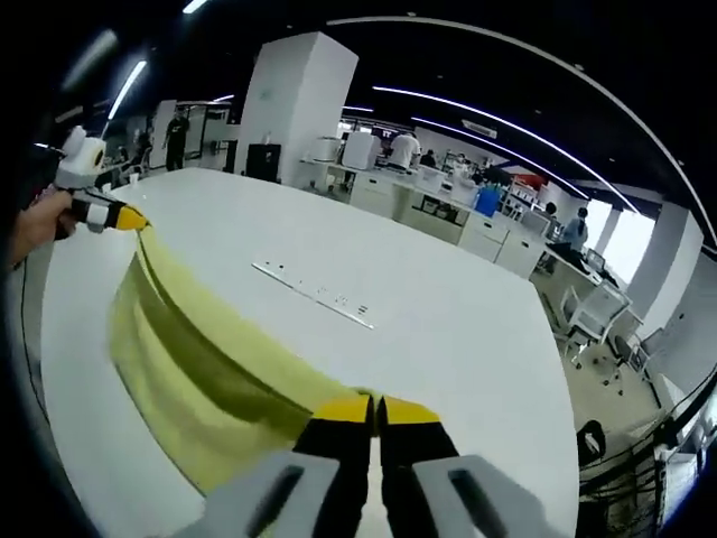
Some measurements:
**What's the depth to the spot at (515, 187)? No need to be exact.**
179 in

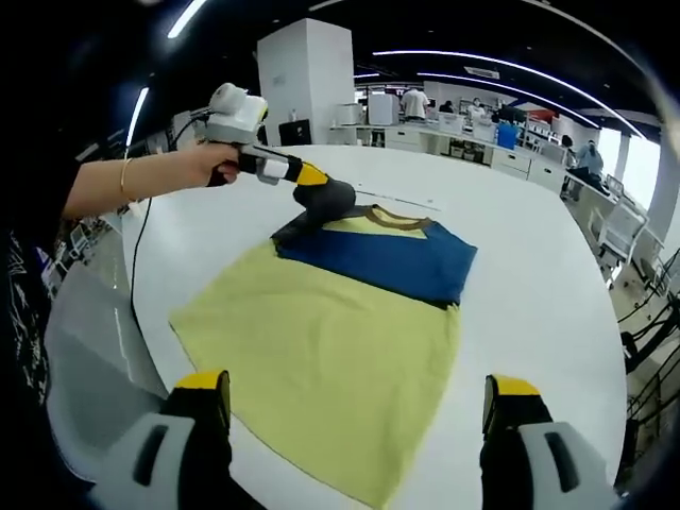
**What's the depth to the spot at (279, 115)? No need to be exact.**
96 in

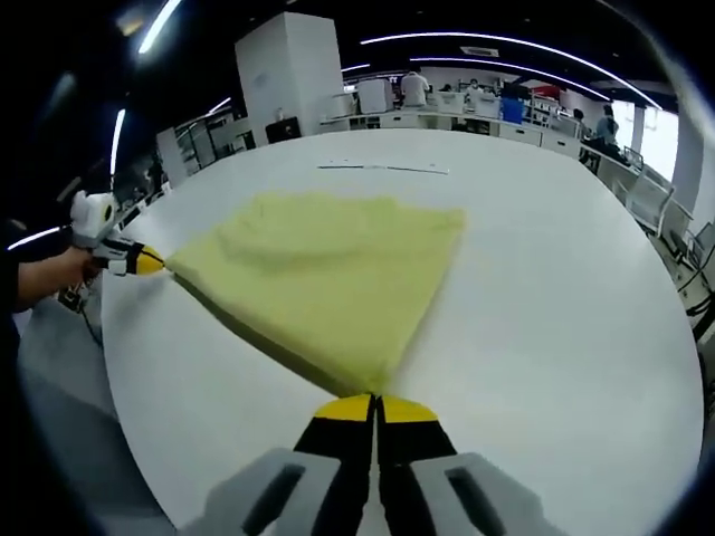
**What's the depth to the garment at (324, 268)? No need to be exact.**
8 in

